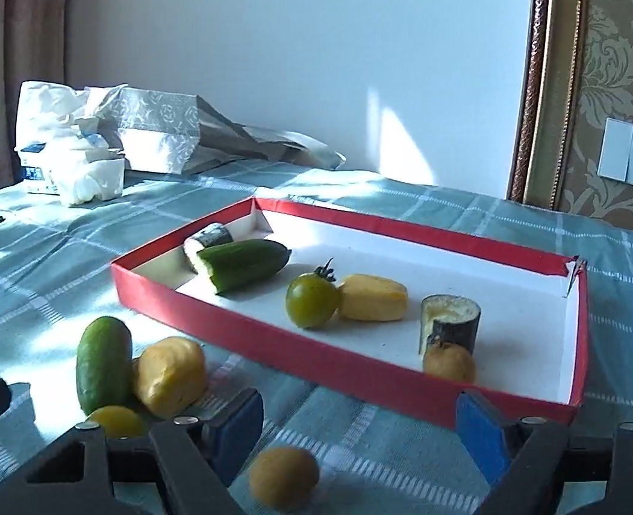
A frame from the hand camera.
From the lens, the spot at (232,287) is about 331mm away.
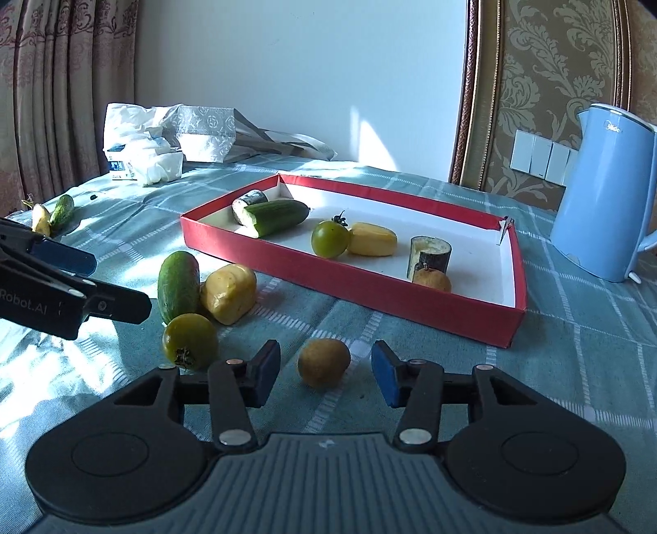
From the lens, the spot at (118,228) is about 334mm away.
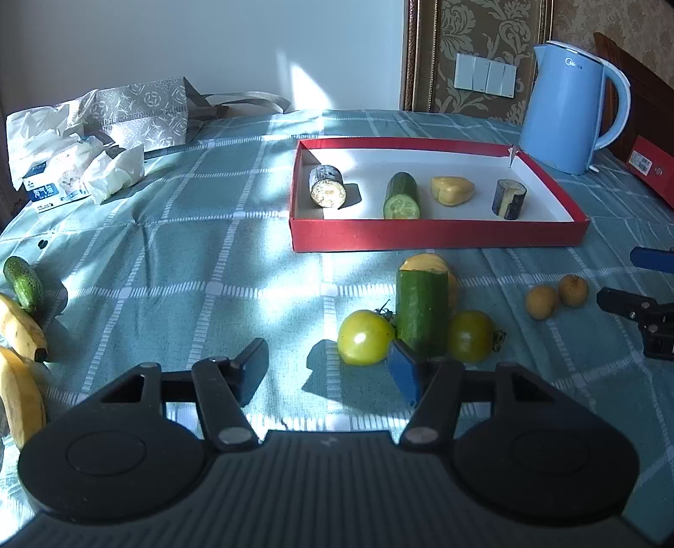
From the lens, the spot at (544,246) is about 283mm away.
